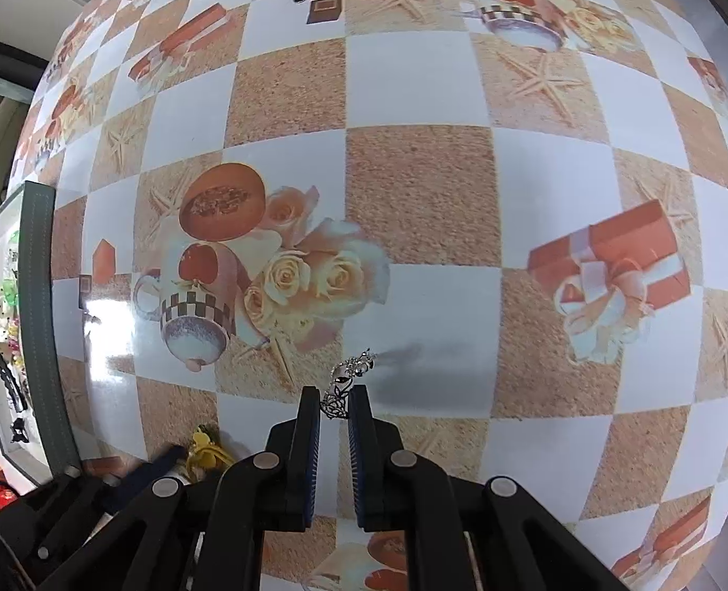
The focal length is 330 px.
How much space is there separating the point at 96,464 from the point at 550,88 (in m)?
0.403

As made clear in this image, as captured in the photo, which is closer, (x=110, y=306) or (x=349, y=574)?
(x=349, y=574)

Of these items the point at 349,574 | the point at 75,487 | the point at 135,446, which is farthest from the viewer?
the point at 135,446

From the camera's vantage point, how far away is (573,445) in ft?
0.396

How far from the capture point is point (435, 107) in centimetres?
13.2

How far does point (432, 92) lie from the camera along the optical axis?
0.434 feet

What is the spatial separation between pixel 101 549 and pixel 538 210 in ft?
0.595

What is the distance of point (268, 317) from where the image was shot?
146mm

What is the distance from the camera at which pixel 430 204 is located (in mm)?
134

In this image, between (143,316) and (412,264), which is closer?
(412,264)

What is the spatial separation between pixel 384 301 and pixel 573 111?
13.7 cm

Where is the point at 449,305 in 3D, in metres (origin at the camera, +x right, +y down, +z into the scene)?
(0.035, 0.004, 0.133)

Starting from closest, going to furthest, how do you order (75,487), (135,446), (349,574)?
(75,487) → (349,574) → (135,446)

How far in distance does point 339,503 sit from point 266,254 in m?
0.128

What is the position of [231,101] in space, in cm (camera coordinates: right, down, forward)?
(-7.1, -11.1, 15.1)

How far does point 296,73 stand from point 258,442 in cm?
19.4

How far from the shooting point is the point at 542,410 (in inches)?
4.90

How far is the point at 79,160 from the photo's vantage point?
179 millimetres

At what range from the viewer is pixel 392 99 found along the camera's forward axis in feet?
0.445

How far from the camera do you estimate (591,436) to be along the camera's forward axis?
11.9 centimetres

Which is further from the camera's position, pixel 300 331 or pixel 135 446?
pixel 135 446

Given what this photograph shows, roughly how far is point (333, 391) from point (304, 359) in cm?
2.4

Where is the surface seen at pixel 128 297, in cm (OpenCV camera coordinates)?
(-14.3, -0.1, 16.4)
